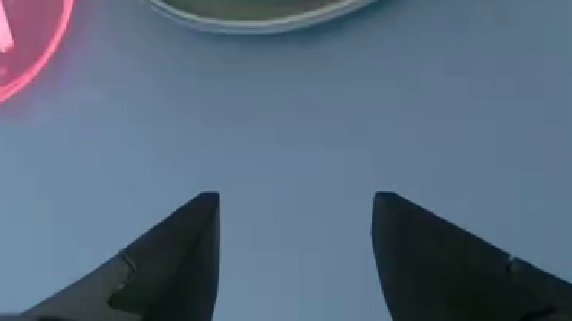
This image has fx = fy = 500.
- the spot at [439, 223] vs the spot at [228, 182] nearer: spot at [439, 223]
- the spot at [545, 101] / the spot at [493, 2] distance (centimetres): 5.7
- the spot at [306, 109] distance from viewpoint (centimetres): 27.2
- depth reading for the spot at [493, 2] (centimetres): 25.5
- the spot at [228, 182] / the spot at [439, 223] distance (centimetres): 19.4
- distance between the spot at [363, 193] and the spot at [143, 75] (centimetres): 15.6
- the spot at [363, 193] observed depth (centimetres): 25.5
